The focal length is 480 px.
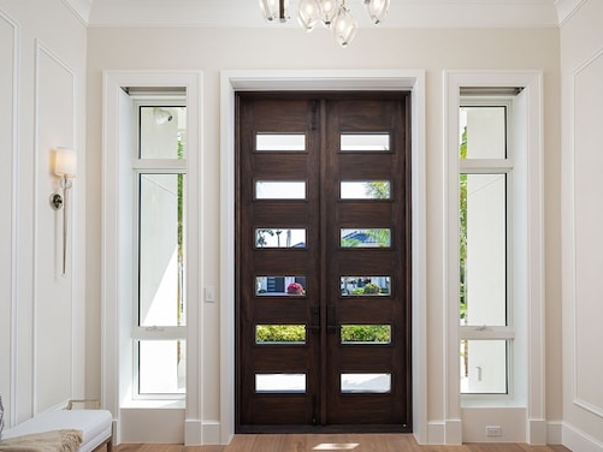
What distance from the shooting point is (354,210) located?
3916 mm

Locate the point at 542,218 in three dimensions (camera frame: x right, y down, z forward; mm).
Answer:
(1823, -59, 3586)

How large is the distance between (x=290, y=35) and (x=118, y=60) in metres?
1.33

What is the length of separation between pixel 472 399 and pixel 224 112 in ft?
9.75

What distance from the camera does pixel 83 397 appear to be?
3.65m

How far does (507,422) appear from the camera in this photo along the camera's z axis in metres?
3.57

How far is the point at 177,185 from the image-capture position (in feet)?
12.8

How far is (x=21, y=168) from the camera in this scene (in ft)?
9.61

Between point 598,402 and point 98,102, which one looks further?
point 98,102

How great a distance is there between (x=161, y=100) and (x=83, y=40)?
69 centimetres

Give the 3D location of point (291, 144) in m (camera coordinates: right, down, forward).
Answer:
(-0.08, -0.66, 3.98)

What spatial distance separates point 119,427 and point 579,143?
3.96 meters

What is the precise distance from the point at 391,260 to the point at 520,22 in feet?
6.83

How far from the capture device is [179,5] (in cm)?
374

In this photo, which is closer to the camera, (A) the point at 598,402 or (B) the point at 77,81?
(A) the point at 598,402

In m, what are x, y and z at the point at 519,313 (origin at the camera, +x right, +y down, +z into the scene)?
(1.70, 0.68, 3.69)

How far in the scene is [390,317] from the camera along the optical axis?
3869 millimetres

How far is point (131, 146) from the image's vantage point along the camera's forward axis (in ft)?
12.9

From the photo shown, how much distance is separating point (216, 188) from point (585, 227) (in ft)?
8.76

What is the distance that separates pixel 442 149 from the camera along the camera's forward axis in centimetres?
366
